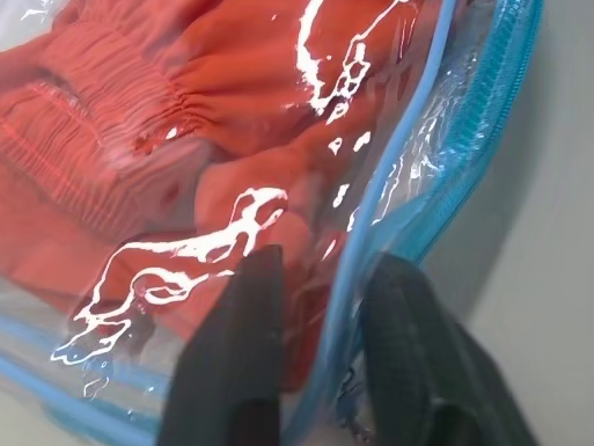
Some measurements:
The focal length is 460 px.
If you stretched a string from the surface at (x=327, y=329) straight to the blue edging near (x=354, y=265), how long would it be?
approximately 0.5 inches
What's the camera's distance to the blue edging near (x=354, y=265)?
approximately 3.4 inches
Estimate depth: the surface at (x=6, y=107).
approximately 5.9 inches
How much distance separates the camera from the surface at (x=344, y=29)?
approximately 4.9 inches
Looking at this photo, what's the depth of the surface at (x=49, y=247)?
approximately 5.7 inches
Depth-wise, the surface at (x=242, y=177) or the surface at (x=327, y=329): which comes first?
the surface at (x=327, y=329)
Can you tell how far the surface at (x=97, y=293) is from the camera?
approximately 5.3 inches
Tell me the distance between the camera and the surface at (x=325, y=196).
approximately 4.5 inches
